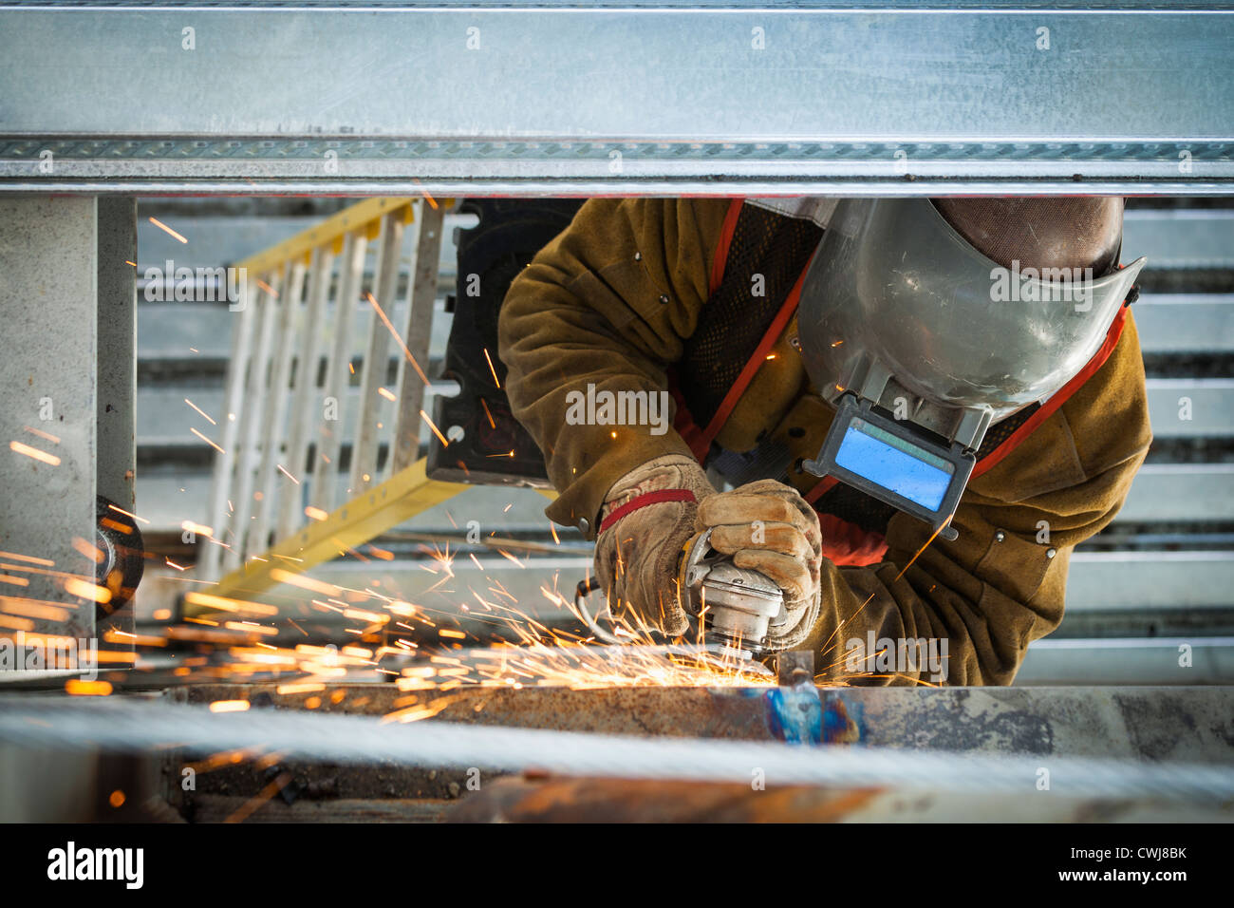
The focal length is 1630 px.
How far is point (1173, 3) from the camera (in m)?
1.106
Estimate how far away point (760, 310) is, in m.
1.638
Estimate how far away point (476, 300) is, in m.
1.933
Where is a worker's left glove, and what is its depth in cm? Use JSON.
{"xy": [772, 549], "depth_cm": 137.7}
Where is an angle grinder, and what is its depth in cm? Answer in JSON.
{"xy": [712, 600], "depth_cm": 137.9}
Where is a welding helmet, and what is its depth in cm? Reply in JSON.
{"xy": [950, 329], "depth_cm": 137.6}
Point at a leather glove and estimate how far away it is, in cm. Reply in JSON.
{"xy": [649, 540], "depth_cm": 148.1}
